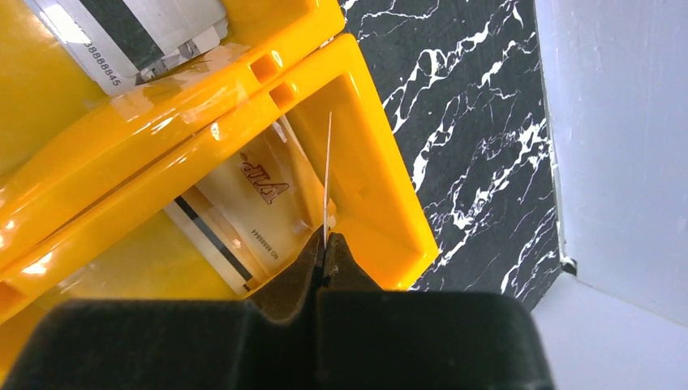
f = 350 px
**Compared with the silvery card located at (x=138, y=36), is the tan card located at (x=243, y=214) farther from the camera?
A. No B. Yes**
B.

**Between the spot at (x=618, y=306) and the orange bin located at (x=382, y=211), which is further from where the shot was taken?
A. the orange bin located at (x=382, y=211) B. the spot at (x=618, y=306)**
B.

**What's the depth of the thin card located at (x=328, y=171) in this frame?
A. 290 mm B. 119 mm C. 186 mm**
C.

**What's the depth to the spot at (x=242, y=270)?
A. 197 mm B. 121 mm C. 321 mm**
A.

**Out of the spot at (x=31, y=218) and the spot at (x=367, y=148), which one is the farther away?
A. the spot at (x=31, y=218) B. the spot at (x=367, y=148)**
B.

